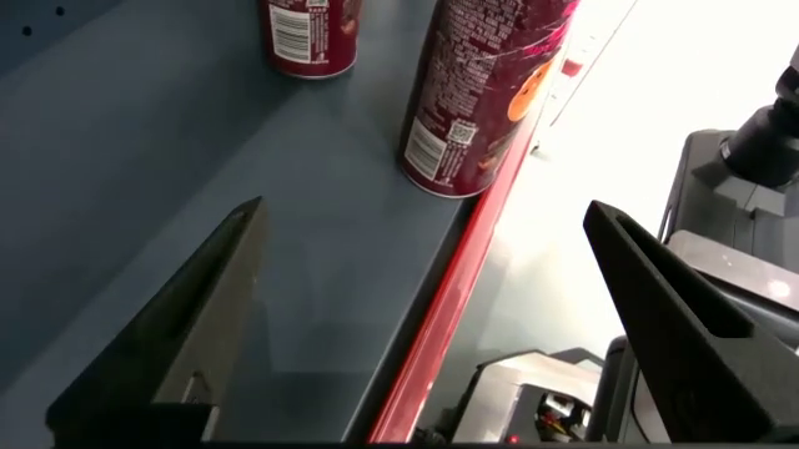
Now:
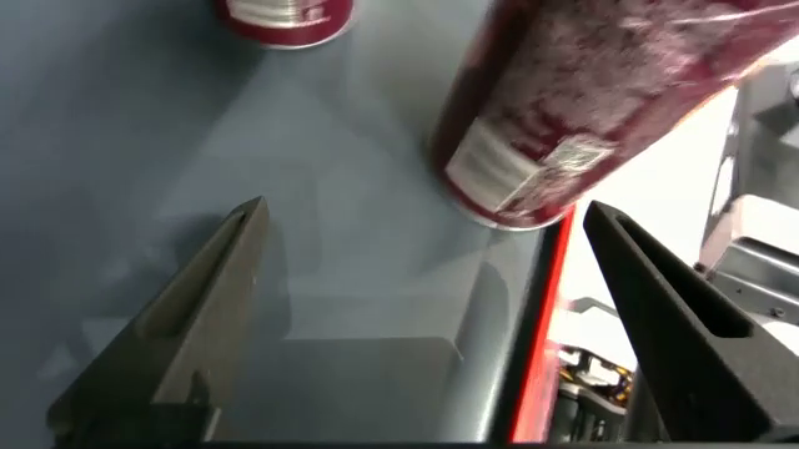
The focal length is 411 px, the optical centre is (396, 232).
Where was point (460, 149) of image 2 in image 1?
[409, 138]
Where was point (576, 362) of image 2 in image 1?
[568, 413]
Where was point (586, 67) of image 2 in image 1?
[451, 79]
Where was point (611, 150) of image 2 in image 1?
[476, 129]
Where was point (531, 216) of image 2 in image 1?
[451, 183]
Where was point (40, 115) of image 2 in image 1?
[166, 110]
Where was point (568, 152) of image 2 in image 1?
[457, 130]
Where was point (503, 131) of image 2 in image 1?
[426, 121]
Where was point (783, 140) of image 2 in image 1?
[716, 191]
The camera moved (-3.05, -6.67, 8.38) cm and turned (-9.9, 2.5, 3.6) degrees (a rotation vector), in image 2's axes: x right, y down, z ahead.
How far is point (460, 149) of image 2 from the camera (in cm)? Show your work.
In image 1: (409, 138)
Lens distortion: small
With the camera's turn undone = (409, 138) rotated by (9.9, -2.5, -3.6) degrees = (383, 59)
Disparity in y = 59 - 149 = -90 px
Pixels from centre = 59 - 232 = -173 px
Depth = (focal length × move down - pixels from centre × move ahead) / disparity = (411 × (-6.67) - (-173) × 8.38) / (-90) = (-2741.37 - (-1449.74)) / (-90) = -1291.63 / (-90) = 14.4 cm
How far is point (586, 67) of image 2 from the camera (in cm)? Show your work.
In image 1: (451, 79)
Lens distortion: small
With the camera's turn undone = (451, 79) rotated by (9.9, -2.5, -3.6) degrees = (424, -10)
Disparity in x = 424 - 586 = -162 px
Pixels from centre = 424 - 396 = 28 px
Depth = (focal length × move right - pixels from centre × move ahead) / disparity = (411 × (-3.05) - 28 × 8.38) / (-162) = (-1253.55 - 234.64) / (-162) = -1488.19 / (-162) = 9.2 cm
